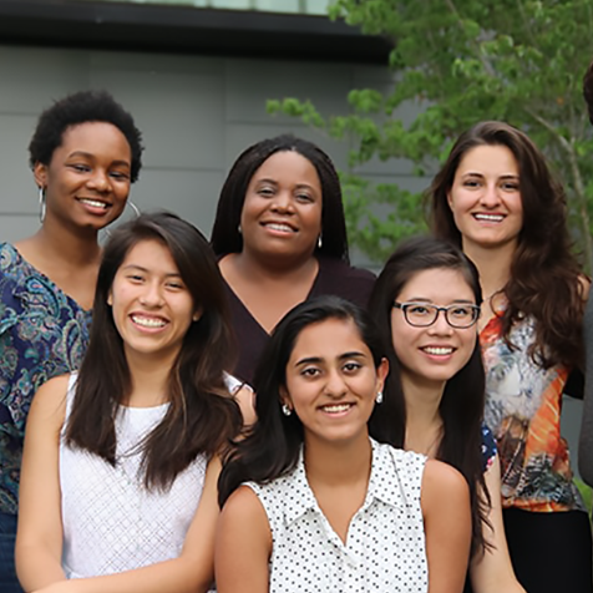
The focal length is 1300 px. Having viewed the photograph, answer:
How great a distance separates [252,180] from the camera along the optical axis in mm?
4330

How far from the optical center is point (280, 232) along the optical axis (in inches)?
167

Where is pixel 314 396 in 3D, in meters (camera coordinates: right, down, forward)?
(0.05, 0.25, 3.28)

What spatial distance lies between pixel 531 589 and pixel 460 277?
951mm

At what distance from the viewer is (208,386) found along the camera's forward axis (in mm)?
3604

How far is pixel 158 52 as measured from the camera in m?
7.74

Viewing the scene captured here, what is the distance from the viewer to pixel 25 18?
288 inches

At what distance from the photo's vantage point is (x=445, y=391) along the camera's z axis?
3689 mm

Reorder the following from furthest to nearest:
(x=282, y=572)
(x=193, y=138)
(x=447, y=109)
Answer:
1. (x=193, y=138)
2. (x=447, y=109)
3. (x=282, y=572)

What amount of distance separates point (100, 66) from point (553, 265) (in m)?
4.30

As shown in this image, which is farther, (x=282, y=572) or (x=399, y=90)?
(x=399, y=90)

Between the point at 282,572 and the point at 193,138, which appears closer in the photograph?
the point at 282,572

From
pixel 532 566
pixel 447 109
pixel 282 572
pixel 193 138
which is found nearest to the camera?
pixel 282 572

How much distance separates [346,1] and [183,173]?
1.57 meters

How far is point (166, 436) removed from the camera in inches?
137

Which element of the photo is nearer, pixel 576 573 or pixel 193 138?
pixel 576 573

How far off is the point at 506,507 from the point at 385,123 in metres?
3.68

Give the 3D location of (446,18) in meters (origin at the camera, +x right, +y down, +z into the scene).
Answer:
(0.75, -1.40, 6.58)

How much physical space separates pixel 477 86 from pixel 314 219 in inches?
97.0

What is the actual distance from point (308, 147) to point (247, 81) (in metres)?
3.58

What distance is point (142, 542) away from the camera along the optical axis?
3.41 m

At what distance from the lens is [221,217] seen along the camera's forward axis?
4486 millimetres

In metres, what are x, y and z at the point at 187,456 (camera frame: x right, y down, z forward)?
(-0.29, 0.43, 3.46)
